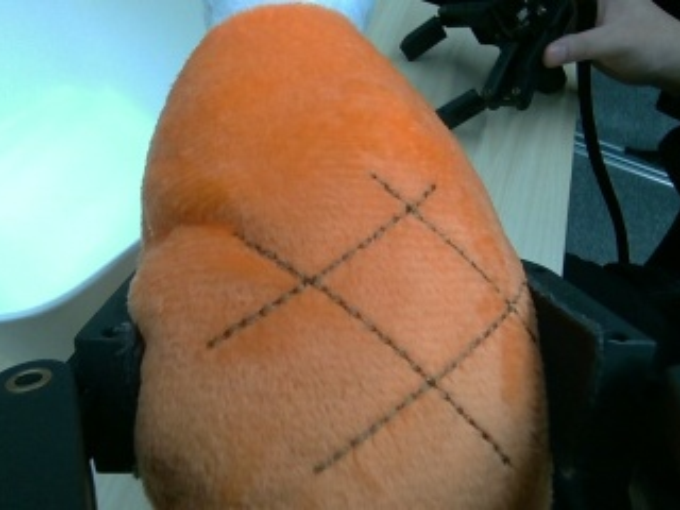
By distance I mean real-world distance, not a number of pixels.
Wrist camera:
[INFO] the spot at pixel (632, 236) ↔ the spot at pixel (404, 164) distance: 56in
[INFO] farther object (the orange plush located at (326, 264) | the spot at pixel (52, 64)): The spot at pixel (52, 64)
[INFO] Euclidean distance the spot at pixel (52, 64) to the spot at pixel (553, 309): 15in
[INFO] distance camera to the spot at pixel (404, 164): 3in
[INFO] front-most of the spot at pixel (58, 115), the spot at pixel (402, 183): The spot at pixel (402, 183)
[INFO] the spot at pixel (553, 309) distance to camera: 3in
[INFO] closest between the spot at pixel (632, 236) and the spot at pixel (396, 402): The spot at pixel (396, 402)
